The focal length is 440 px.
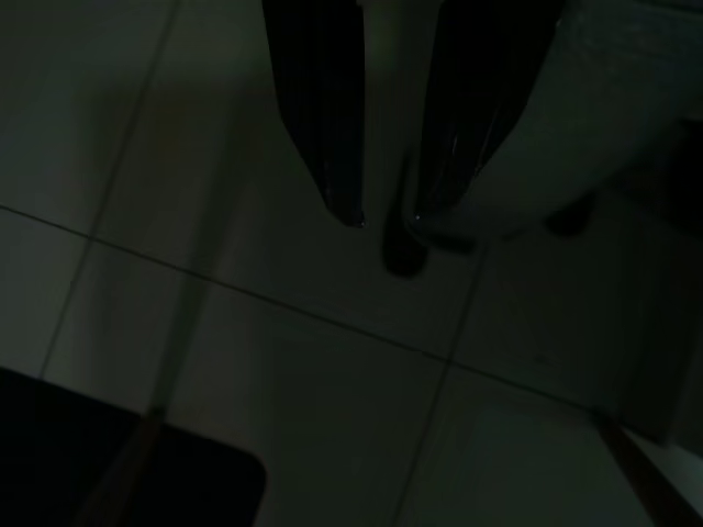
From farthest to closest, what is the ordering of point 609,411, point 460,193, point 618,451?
point 609,411, point 618,451, point 460,193

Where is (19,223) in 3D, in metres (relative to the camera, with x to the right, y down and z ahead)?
(-0.533, -0.077, 0.688)

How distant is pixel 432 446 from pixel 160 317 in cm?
46.9

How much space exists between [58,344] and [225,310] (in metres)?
0.276

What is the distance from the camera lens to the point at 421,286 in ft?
2.197

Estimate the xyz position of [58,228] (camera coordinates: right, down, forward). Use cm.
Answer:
(-46.8, -6.8, 68.7)

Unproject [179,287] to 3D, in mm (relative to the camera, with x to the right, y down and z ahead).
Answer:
(-270, 25, 680)

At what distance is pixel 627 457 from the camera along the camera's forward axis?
538 millimetres

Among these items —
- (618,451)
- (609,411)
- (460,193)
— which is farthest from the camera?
(609,411)

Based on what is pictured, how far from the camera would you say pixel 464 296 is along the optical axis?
66.9cm

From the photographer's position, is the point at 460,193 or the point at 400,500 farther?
the point at 400,500

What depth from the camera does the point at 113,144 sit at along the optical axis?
69.0 cm

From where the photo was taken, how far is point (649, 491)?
0.467 meters

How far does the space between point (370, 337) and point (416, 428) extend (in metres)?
0.159

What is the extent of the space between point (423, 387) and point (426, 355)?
0.163ft

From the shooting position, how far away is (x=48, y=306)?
2.249 ft

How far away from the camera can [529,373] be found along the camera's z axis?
667 mm

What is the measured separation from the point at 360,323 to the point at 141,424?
1.166 feet

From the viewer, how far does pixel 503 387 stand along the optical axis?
669 mm

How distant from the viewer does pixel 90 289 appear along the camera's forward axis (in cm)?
68.4

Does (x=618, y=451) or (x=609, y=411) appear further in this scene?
(x=609, y=411)

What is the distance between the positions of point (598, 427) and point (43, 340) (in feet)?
2.873
